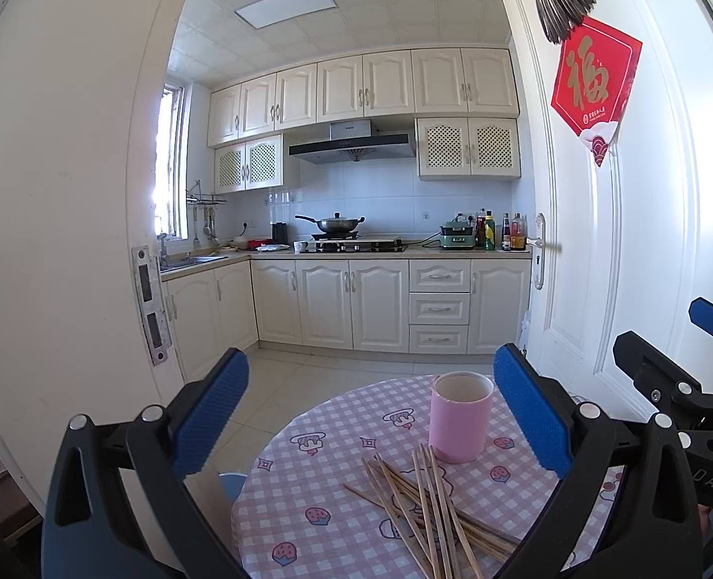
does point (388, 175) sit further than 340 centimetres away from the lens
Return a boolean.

false

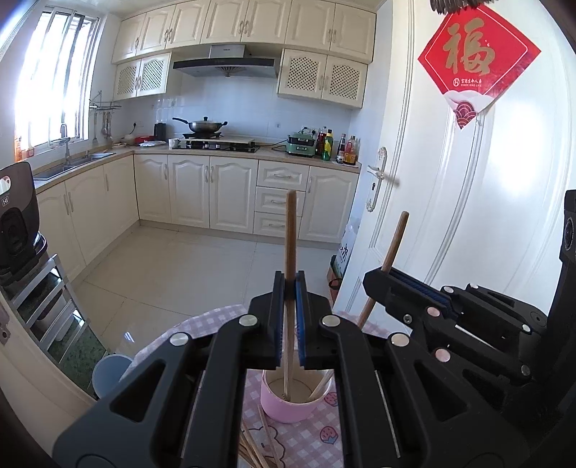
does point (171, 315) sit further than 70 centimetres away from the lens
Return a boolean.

true

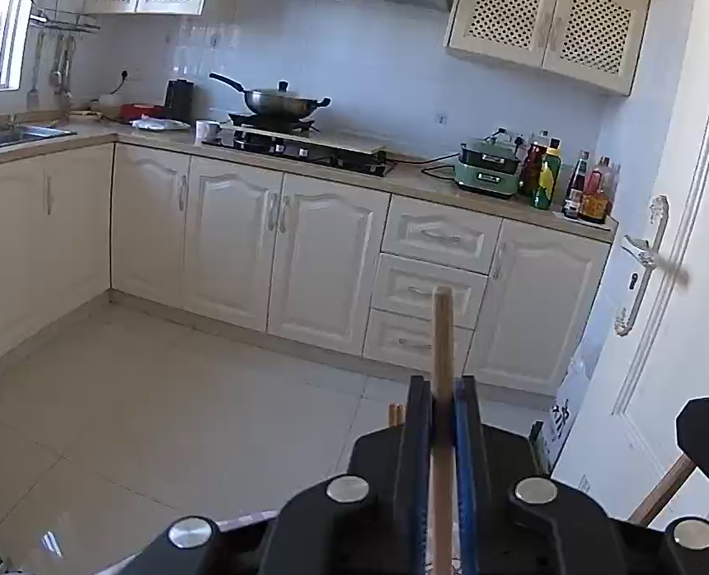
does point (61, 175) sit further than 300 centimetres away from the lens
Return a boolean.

false

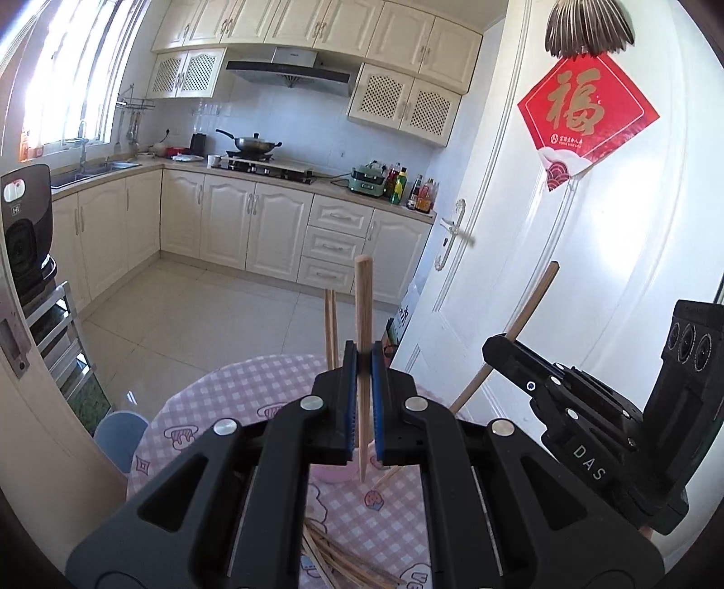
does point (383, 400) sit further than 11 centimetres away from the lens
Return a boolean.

false

